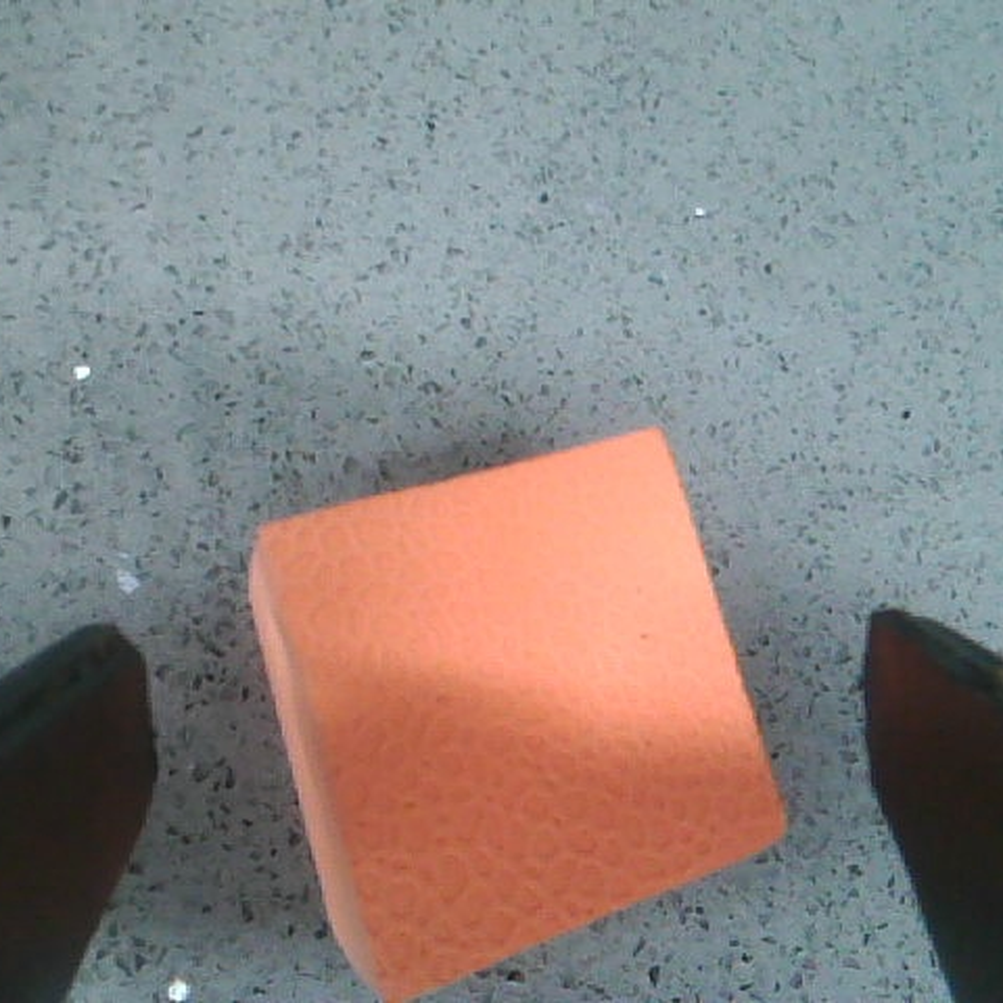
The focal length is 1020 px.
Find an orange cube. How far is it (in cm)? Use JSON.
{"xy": [519, 726], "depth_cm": 13.1}
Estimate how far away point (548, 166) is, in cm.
23.0
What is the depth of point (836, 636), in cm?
21.4
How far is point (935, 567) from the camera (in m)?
0.23
